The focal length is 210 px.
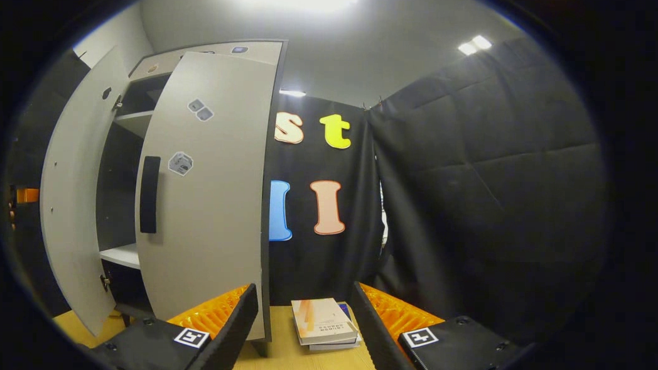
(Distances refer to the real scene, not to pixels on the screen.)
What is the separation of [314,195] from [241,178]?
646 millimetres

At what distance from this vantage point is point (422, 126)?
33.56 inches

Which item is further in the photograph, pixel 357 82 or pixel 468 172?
pixel 357 82

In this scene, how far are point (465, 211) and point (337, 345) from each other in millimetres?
704

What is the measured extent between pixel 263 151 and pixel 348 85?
4.137 ft

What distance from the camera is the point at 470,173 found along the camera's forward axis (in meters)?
0.616

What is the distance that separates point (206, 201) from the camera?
32.3 centimetres

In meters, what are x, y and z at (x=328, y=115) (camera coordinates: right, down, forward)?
(0.004, -0.501, 1.193)

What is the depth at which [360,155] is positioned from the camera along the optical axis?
1194 millimetres

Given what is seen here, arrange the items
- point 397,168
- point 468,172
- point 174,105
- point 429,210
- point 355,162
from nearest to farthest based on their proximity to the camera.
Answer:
point 174,105, point 468,172, point 429,210, point 397,168, point 355,162

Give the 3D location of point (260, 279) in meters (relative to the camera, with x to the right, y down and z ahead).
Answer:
(-0.141, 0.224, 0.356)

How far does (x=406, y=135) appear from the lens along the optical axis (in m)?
0.949

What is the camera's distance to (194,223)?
0.304m

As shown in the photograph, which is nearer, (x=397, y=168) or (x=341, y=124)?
(x=397, y=168)

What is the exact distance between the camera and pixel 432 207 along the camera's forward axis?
775 mm

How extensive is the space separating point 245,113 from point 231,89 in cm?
8.0

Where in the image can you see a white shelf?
(120, 255)

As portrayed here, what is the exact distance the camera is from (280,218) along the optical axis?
2.683 ft
